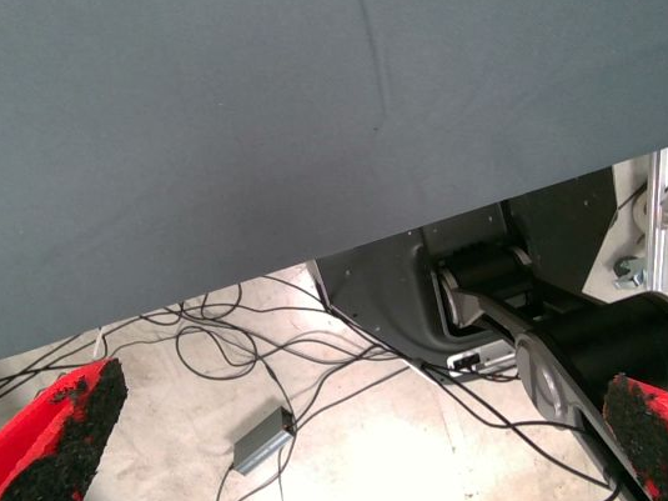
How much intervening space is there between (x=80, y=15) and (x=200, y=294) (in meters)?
0.163

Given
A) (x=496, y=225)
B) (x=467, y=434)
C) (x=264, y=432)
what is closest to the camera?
(x=496, y=225)

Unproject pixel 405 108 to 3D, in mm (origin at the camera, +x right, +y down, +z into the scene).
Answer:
(40, -81, 282)

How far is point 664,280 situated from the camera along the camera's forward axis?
1419mm

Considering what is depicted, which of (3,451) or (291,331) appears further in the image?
(291,331)

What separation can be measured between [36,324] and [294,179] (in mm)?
183

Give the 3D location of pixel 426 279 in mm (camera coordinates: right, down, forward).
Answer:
(193, 61, 1031)

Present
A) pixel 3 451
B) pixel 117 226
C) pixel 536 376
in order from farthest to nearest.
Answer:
pixel 536 376
pixel 117 226
pixel 3 451

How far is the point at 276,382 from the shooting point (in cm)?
147.0

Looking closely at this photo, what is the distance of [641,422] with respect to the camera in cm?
8.9

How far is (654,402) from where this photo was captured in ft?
0.282

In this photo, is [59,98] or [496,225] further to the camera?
[496,225]

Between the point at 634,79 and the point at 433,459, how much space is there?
1651 millimetres

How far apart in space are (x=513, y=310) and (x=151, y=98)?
0.643 meters

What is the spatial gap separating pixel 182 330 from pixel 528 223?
93.2 centimetres

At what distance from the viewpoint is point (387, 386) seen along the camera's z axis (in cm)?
154.2

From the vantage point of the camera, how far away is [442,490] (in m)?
1.775

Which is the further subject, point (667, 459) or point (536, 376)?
point (536, 376)

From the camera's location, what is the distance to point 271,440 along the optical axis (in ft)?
4.779

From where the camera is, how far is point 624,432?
0.306 ft

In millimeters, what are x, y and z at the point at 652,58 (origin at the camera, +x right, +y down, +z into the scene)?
(188, -114, 296)

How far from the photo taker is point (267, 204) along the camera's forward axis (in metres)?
0.291

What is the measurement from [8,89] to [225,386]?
131.4cm
